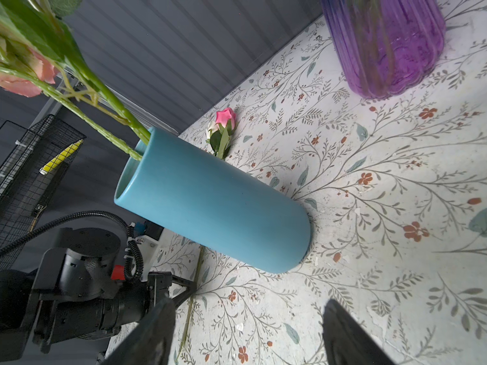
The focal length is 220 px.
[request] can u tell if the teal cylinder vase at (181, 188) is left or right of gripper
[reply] The teal cylinder vase at (181, 188)? left.
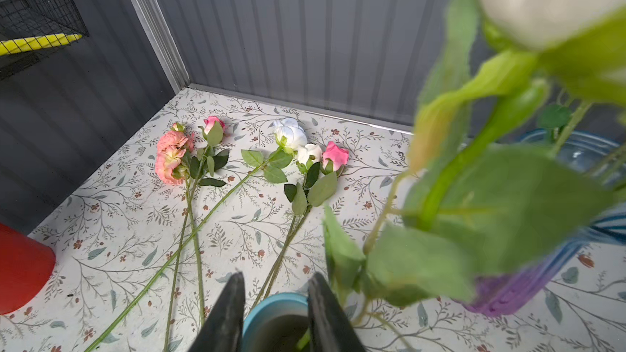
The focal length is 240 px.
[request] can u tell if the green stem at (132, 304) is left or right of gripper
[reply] The green stem at (132, 304)? left.
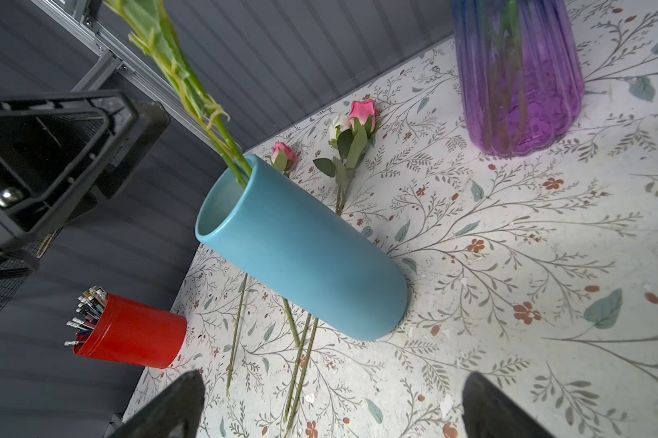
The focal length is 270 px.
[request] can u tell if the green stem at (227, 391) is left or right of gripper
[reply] The green stem at (227, 391)? left.
